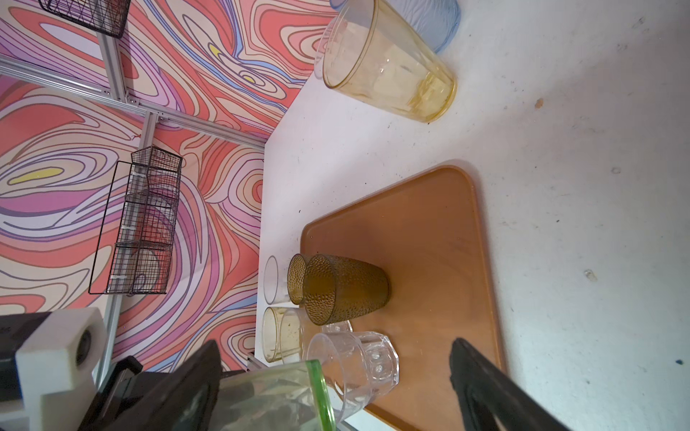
If you want to line up with the orange-brown rectangular tray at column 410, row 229, is it a left or a right move?
Answer:
right
How far in front of the end effector tip, along its axis, is the orange-brown rectangular tray? Answer in cm. Just the number.
Answer:
20.1
